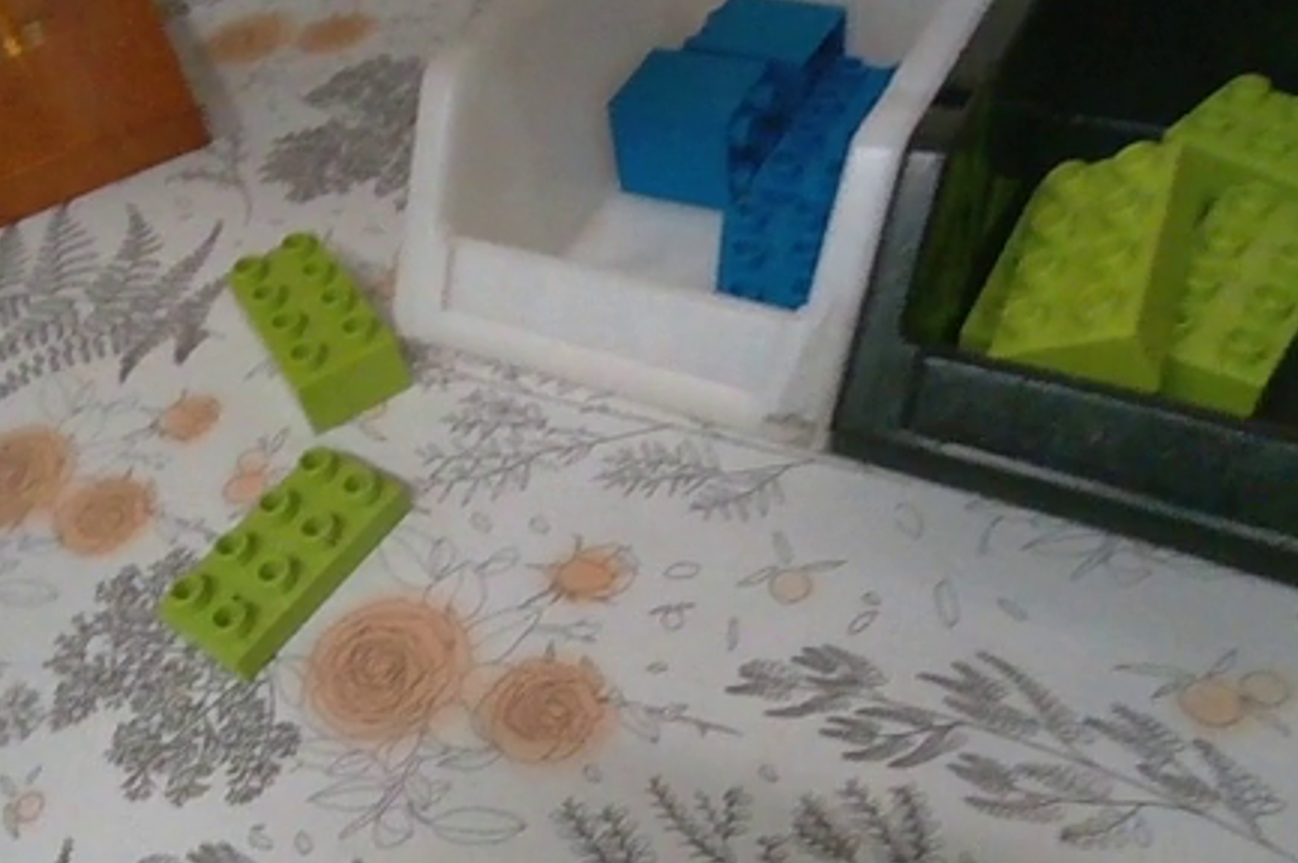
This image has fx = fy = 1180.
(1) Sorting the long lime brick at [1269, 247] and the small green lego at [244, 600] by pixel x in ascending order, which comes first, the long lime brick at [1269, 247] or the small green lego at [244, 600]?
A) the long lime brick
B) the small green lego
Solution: B
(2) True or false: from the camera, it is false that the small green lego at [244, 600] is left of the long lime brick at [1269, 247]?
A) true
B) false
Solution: B
